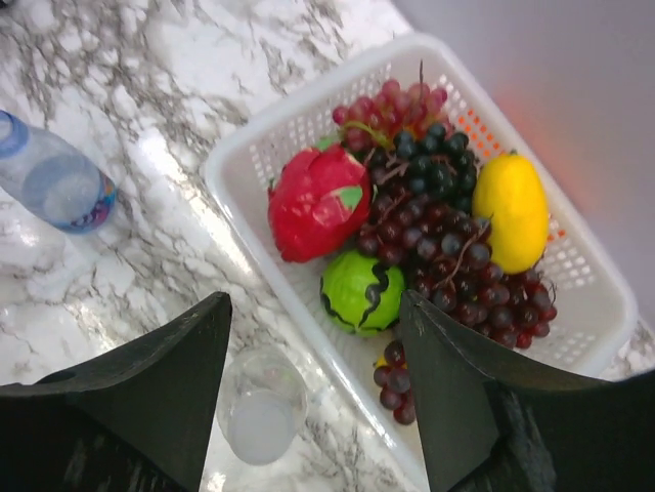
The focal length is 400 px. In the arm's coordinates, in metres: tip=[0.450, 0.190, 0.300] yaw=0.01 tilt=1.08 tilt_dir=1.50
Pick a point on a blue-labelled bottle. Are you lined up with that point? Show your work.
Blue-labelled bottle: pixel (55, 181)
Going straight down, the gripper lands at: (282, 321)
Offset right in the image: about -0.179 m
Offset up in the image: about 0.103 m
Image right, in the arm's axes = (cos(yaw), sin(yaw)) = (cos(0.01), sin(0.01)) = (1.000, 0.010)
Image up, in the arm's axes = (-sin(yaw), cos(yaw)) = (-0.010, 1.000)
Move = offset right * image right + offset up * image up = -0.179 * (1.000, 0.010) + 0.103 * (-0.010, 1.000) = (-0.180, 0.101) m
New position = tip + move = (0.450, 0.190) + (-0.180, 0.101) = (0.270, 0.291) m
Length of the move = sqrt((-0.180)^2 + 0.101^2) = 0.206 m
Lined up (within 0.02 m)? 0.206 >= 0.02, so no
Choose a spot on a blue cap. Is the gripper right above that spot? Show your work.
Blue cap: pixel (14, 140)
Going straight down, the gripper lands at: (282, 321)
Offset right in the image: about -0.185 m
Offset up in the image: about 0.114 m
Image right, in the arm's axes = (cos(yaw), sin(yaw)) = (cos(0.01), sin(0.01)) = (1.000, 0.010)
Image up, in the arm's axes = (-sin(yaw), cos(yaw)) = (-0.010, 1.000)
Move = offset right * image right + offset up * image up = -0.185 * (1.000, 0.010) + 0.114 * (-0.010, 1.000) = (-0.186, 0.112) m
New position = tip + move = (0.450, 0.190) + (-0.186, 0.112) = (0.264, 0.302) m
Length of the move = sqrt((-0.186)^2 + 0.112^2) = 0.217 m
Lined up (within 0.02 m)? 0.217 >= 0.02, so no
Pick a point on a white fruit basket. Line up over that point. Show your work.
White fruit basket: pixel (597, 318)
Going straight down, the gripper lands at: (282, 321)
Offset right in the image: about 0.290 m
Offset up in the image: about -0.001 m
Image right, in the arm's axes = (cos(yaw), sin(yaw)) = (cos(0.01), sin(0.01)) = (1.000, 0.010)
Image up, in the arm's axes = (-sin(yaw), cos(yaw)) = (-0.010, 1.000)
Move = offset right * image right + offset up * image up = 0.290 * (1.000, 0.010) + (-0.001) * (-0.010, 1.000) = (0.290, 0.002) m
New position = tip + move = (0.450, 0.190) + (0.290, 0.002) = (0.740, 0.192) m
Length of the move = sqrt(0.290^2 + 0.002^2) = 0.290 m
Lined up before the move (within 0.02 m)? 0.290 >= 0.02, so no
